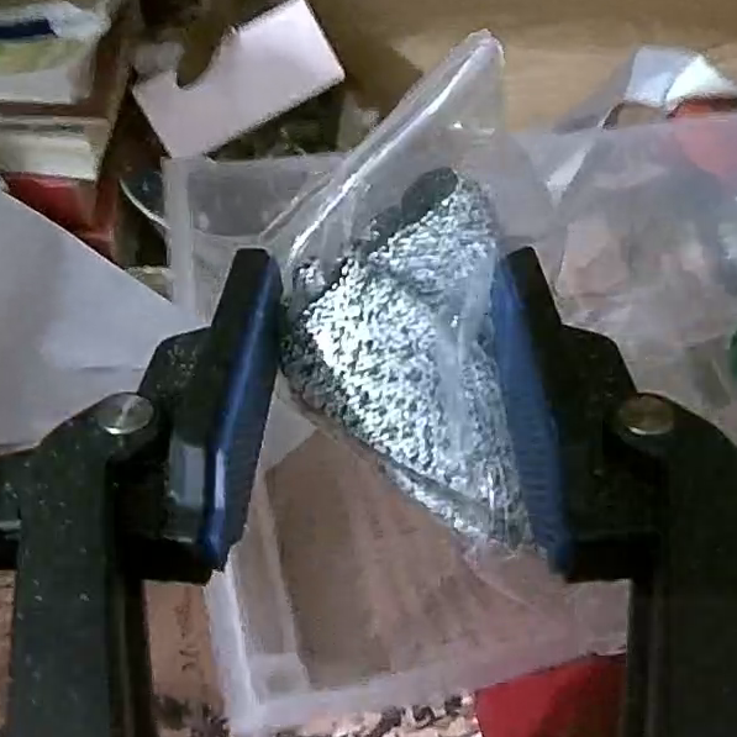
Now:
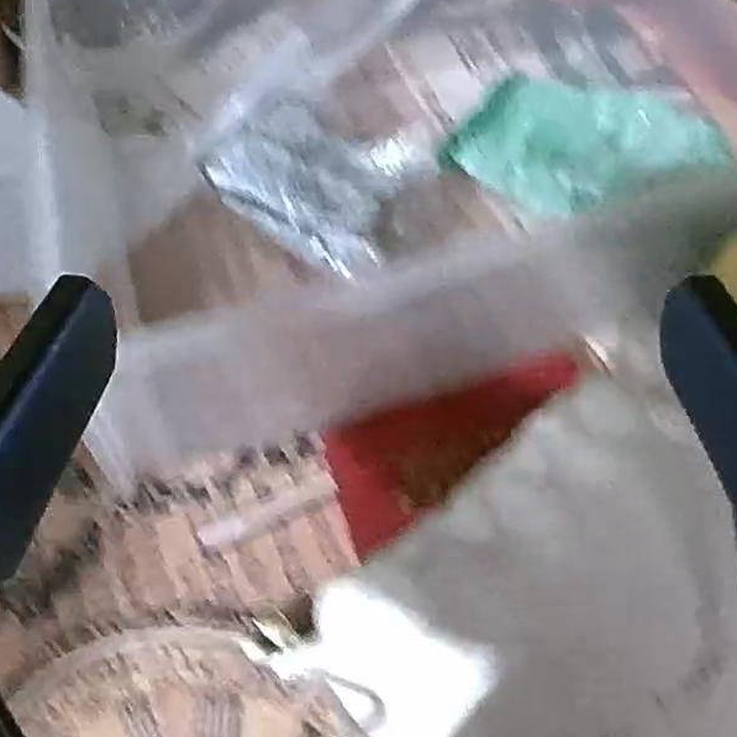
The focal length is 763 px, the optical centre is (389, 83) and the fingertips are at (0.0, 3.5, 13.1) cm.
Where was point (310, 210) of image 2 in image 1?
[462, 438]
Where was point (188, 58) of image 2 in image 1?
[335, 241]
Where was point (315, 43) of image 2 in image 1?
[470, 224]
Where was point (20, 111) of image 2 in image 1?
[145, 292]
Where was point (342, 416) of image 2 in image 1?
[496, 676]
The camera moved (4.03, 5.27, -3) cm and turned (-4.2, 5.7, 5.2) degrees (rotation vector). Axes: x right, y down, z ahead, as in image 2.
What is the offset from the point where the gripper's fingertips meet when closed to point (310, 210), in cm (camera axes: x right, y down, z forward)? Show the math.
Match in image 1: (462, 438)
Lens distortion: too large to triangulate
Depth ≈ 23.5 cm
Right of the camera = (x − centre x) × depth / focal length = (310 − 389) × 23.5 / 763 = -2.4 cm
Down from the camera = (y − centre y) × depth / focal length = (210 − 83) × 23.5 / 763 = 3.9 cm
From the fingertips = (right, down, depth) − fingertips = (-2.4, 3.9, 23.5) − (0.0, 3.5, 13.1) = (-2.4, 0.4, 10.4) cm
Would the fingertips close on that exact spot? no
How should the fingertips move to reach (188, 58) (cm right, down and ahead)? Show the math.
Match in image 1: (335, 241)
Lens distortion: small
With the camera's turn undone = (335, 241) rotated by (4.2, -5.7, -5.2) degrees = (271, 193)
Disparity in y = 193 − 58 = 135 px
Pixels from centre = 193 − 83 = 110 px
Depth = (focal length × move down − pixels from centre × move ahead) / disparity = (763 × 5.27 − 110 × (-3)) / 135 = (4021.01 − (-330)) / 135 = 4351.01 / 135 = 32.2 cm
Right of the camera ≈ -8.7 cm
Down from the camera ≈ -1.1 cm
From the fingertips = (right, down, depth) − fingertips = (-8.7, -1.1, 32.2) − (0.0, 3.5, 13.1) = (-8.7, -4.6, 19.1) cm
Would the fingertips close on that exact spot? no
